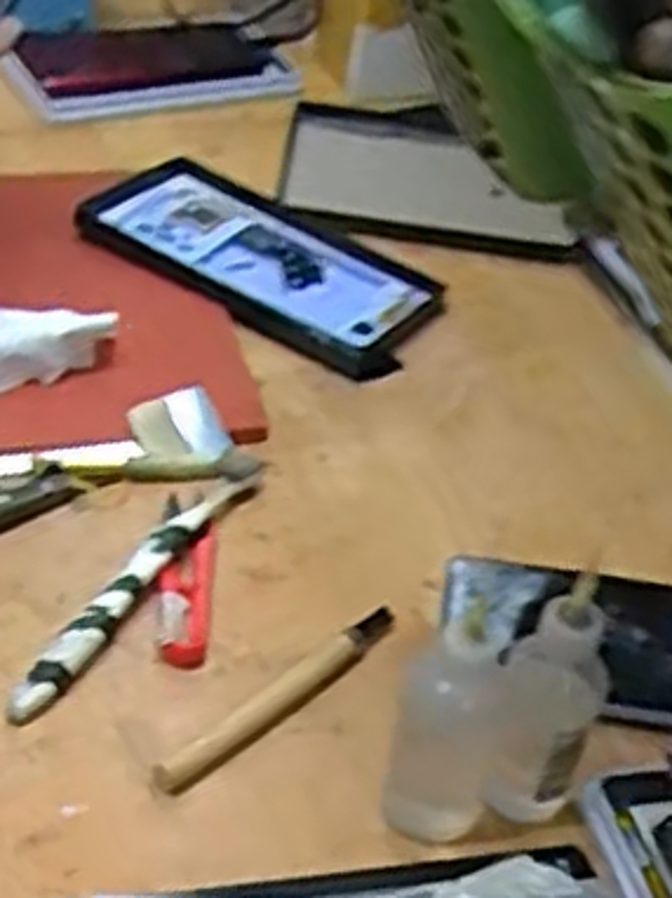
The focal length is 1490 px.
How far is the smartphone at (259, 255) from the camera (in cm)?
82.5
